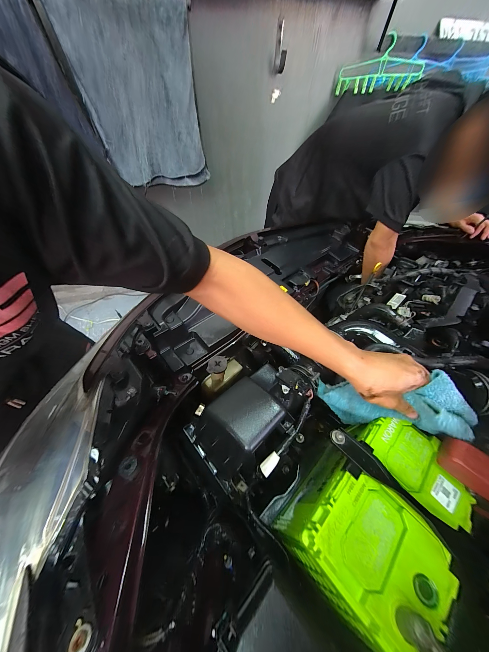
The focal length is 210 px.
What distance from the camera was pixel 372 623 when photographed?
195 mm

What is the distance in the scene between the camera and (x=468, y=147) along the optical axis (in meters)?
0.543

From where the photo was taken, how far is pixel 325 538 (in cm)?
22.4

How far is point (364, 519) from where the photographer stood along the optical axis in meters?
0.237

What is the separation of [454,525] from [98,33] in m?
1.406

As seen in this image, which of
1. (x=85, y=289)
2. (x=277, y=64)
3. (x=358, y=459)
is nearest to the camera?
(x=358, y=459)

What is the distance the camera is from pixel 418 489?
0.260 m

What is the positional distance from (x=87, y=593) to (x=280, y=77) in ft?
5.566

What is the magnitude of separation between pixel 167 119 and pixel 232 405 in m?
1.102

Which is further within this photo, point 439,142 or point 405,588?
point 439,142

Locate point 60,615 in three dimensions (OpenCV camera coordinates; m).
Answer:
(-0.159, 0.251, 0.181)

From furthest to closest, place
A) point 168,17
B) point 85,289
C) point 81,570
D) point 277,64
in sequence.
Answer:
point 85,289 → point 277,64 → point 168,17 → point 81,570

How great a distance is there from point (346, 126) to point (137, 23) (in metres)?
0.747

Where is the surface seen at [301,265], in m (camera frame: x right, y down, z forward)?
(0.203, -0.214, 0.740)

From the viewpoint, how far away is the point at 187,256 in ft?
0.716

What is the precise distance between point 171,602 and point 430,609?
33.5 cm

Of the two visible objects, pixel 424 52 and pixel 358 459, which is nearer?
pixel 358 459

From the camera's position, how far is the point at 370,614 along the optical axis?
0.642 feet

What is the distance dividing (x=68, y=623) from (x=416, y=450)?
0.412 meters

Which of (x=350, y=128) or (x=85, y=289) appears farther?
(x=85, y=289)

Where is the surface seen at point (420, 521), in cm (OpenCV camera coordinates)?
(20.2, 22.5, 24.0)

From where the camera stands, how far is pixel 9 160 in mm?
119

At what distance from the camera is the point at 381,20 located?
40.85 inches
